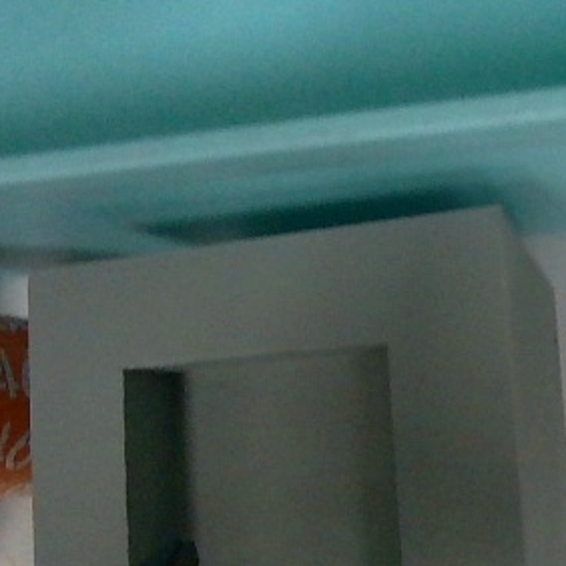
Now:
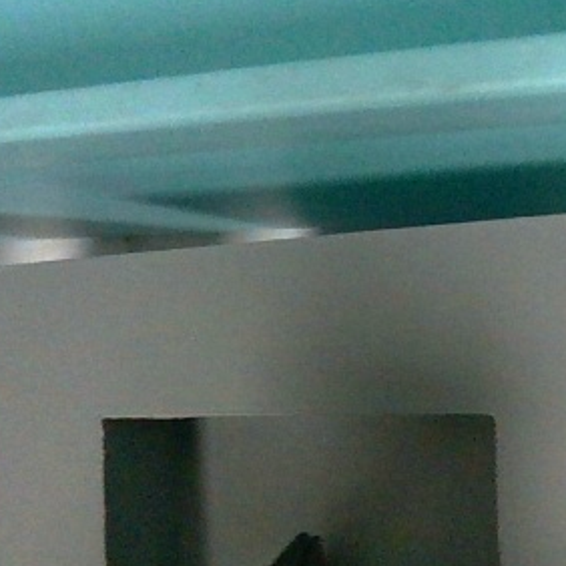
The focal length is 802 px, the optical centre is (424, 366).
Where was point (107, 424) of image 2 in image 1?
[126, 373]
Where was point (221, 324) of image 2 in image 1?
[205, 298]
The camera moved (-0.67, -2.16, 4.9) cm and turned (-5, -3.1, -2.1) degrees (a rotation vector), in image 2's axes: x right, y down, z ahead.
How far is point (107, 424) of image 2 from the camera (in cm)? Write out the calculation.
Match in image 1: (126, 373)
Lens distortion: small
Corrected for the turn = (126, 373) rotated by (5, 3.1, 2.1) degrees = (175, 293)
Shift in y = 293 - 424 = -131 px
Pixels from centre = 293 - 366 = -73 px
Depth = (focal length · move down - pixels from centre · move ahead) / shift = (802 · (-2.16) - (-73) · 4.9) / (-131) = (-1732.32 - (-357.7)) / (-131) = -1374.62 / (-131) = 10.5 cm
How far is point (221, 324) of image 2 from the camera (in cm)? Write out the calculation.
Match in image 1: (205, 298)
Lens distortion: small
Corrected for the turn = (205, 298) rotated by (5, 3.1, 2.1) degrees = (253, 221)
Shift in y = 221 - 324 = -103 px
Pixels from centre = 221 - 366 = -145 px
Depth = (focal length · move down - pixels from centre · move ahead) / shift = (802 · (-2.16) - (-145) · 4.9) / (-103) = (-1732.32 - (-710.5)) / (-103) = -1021.82 / (-103) = 9.9 cm
